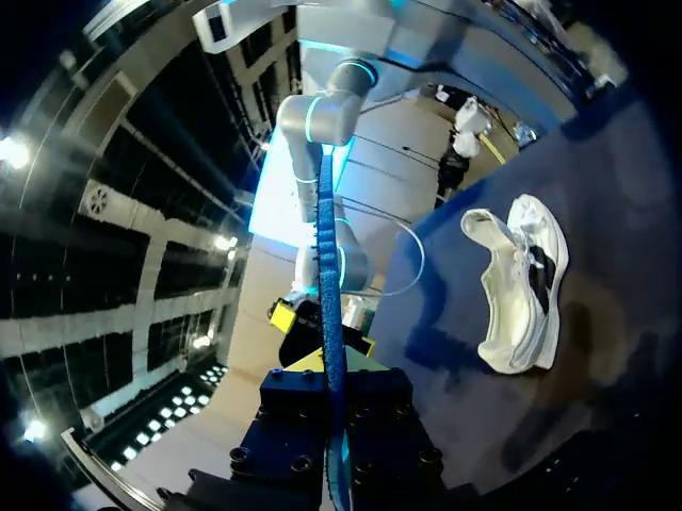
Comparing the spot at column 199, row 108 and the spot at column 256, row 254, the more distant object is the spot at column 199, row 108.
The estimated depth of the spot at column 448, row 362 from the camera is 43 cm.
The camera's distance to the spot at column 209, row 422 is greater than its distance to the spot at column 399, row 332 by 73 cm.
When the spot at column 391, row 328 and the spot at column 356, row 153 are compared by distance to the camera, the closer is the spot at column 391, row 328.
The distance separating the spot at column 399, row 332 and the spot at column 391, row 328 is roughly 8 cm.
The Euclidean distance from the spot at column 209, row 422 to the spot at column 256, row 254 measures 187 cm.
